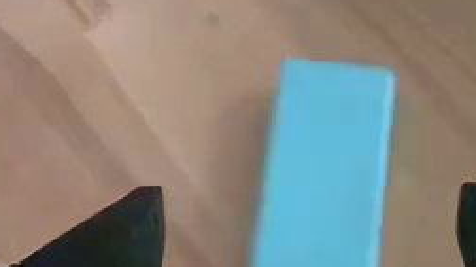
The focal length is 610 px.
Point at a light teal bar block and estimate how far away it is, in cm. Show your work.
Location: (320, 188)
Endpoints: (261, 184), (383, 196)
Span in pixels = √((383 - 261)² + (196 - 184)²) = 123 px
Real span ≈ 2.9 cm
Distance from the camera = focal length × real span / span in pixels = 610 × 2.9 / 123 = 14.4 cm
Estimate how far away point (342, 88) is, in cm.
15.4
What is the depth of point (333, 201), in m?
0.146
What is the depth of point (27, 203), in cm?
17.0
